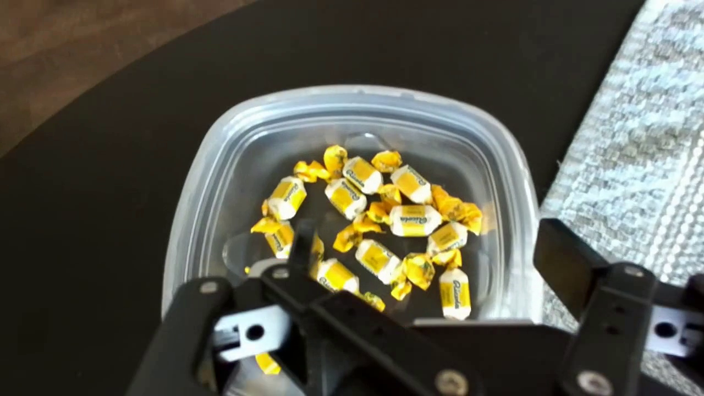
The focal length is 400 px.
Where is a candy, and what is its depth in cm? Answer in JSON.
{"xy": [414, 221], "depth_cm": 22.0}
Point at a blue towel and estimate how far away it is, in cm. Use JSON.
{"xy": [627, 186], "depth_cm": 21.1}
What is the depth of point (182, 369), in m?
0.08
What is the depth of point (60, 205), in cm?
28.3
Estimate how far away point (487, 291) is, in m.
0.21
